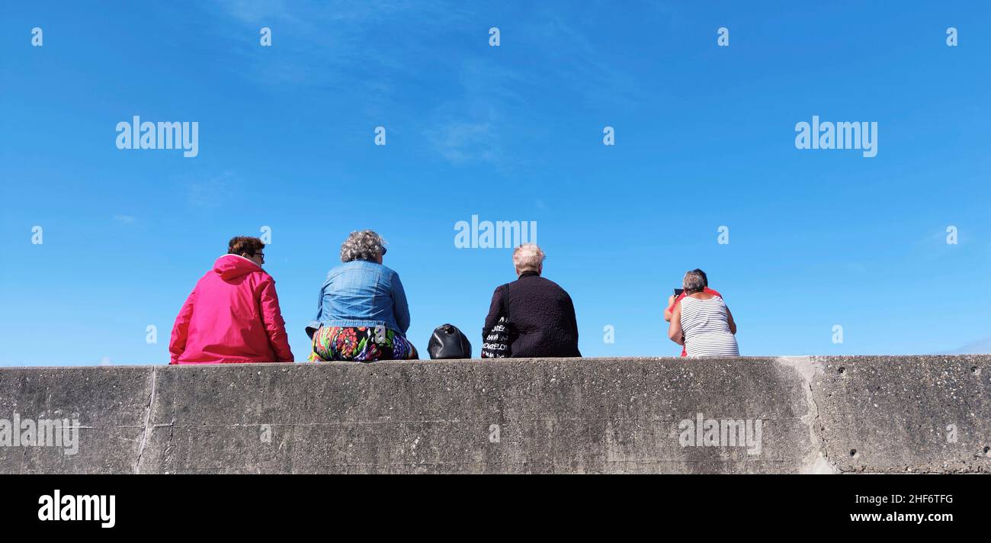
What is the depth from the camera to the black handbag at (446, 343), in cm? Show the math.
Edges: (427, 348), (471, 348)
Actual size across the view ≈ 34.5 cm
Size in the image = 471 - 427 = 44 px
Focal length ≈ 610 px
Depth = focal length · actual size / size in the image = 610 · 34.5 / 44 = 478.3 cm
